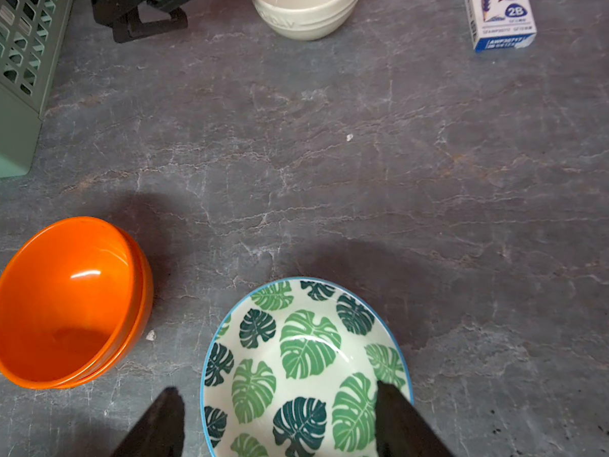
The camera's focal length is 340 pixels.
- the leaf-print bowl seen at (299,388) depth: 24.5cm
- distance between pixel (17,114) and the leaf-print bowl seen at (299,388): 38.2cm
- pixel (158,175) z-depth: 32.9cm
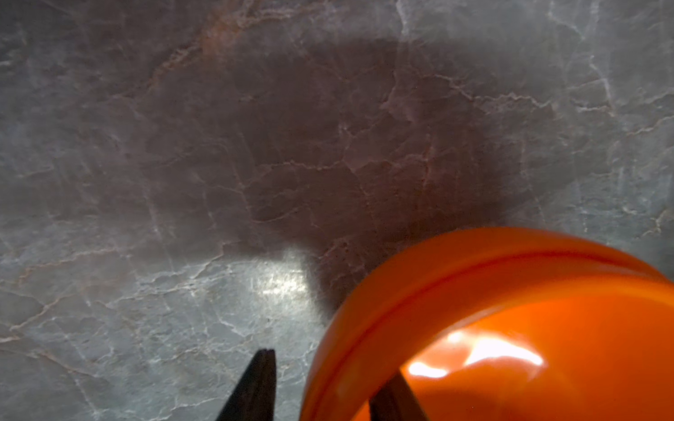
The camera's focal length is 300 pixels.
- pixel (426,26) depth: 10.4cm
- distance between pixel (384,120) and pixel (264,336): 10.0cm
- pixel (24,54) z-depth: 9.2cm
